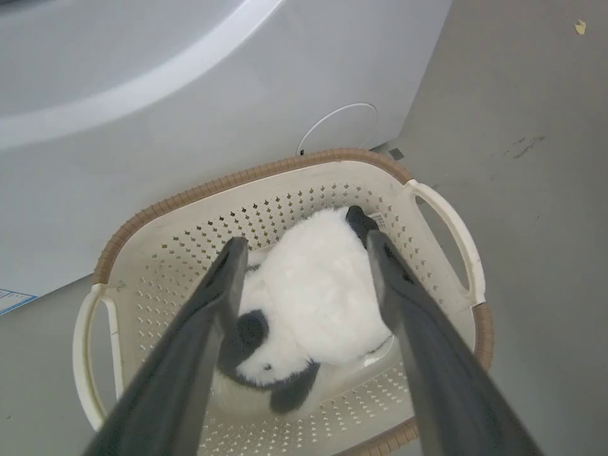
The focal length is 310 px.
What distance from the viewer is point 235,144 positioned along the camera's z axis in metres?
0.300

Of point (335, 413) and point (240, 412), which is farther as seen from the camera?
point (240, 412)

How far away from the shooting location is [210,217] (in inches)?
12.58

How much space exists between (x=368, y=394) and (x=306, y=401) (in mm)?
70

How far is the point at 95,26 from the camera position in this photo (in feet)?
0.596

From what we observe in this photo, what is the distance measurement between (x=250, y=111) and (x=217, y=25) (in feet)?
0.244

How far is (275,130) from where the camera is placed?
0.309 metres

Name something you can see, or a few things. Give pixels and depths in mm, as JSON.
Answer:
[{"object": "basket", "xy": [168, 208], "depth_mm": 286}, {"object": "plush laundry", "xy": [320, 284], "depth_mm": 280}]

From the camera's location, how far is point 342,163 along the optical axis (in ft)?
0.993

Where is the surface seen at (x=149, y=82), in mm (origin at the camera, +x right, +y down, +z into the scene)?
(-113, -105, 218)

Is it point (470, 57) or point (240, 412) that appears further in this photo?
point (470, 57)

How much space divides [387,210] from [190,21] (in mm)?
238

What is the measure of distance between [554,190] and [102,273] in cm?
57.4

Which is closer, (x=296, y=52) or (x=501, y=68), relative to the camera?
(x=296, y=52)

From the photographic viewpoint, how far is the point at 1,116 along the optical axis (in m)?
0.196

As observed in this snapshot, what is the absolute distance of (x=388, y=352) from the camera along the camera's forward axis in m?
0.347

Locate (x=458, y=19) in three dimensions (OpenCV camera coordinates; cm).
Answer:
(30.2, -41.1, 58.2)

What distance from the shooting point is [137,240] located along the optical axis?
0.282 metres
